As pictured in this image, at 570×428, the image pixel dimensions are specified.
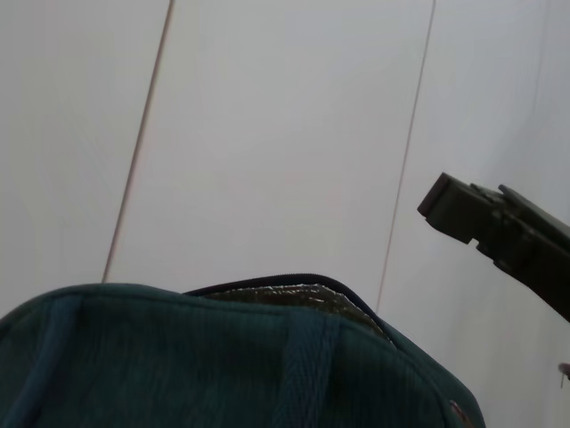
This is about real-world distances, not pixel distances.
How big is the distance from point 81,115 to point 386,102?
37.4cm

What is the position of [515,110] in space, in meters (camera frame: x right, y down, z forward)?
(0.383, -0.173, 0.890)

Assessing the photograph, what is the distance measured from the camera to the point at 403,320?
70.7 cm

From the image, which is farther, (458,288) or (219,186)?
(458,288)

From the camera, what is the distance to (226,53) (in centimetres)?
47.7

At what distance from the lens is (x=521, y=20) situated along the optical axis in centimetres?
88.2

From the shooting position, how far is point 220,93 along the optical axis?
0.48 m

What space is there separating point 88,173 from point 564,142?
0.95 metres

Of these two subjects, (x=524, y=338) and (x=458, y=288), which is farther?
(x=524, y=338)

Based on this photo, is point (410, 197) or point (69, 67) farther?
point (410, 197)

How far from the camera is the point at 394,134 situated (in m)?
0.66

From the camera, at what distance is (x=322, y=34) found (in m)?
0.56

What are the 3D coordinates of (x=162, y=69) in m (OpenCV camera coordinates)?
(-0.093, -0.117, 0.435)

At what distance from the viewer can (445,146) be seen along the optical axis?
74.9cm

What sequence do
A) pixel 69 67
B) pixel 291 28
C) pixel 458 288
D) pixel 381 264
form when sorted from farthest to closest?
pixel 458 288 > pixel 381 264 > pixel 291 28 > pixel 69 67

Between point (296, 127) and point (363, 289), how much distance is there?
21.8cm

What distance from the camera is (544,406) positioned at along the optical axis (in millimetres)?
1081

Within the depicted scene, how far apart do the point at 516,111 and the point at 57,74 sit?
2.456ft

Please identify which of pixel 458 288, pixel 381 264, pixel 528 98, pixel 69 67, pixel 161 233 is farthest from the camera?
pixel 528 98

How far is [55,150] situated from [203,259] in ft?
0.51

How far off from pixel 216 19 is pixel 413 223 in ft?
1.23

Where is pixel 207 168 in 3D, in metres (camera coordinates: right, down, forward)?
(-0.063, -0.042, 0.471)

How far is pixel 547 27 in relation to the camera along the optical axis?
954 millimetres
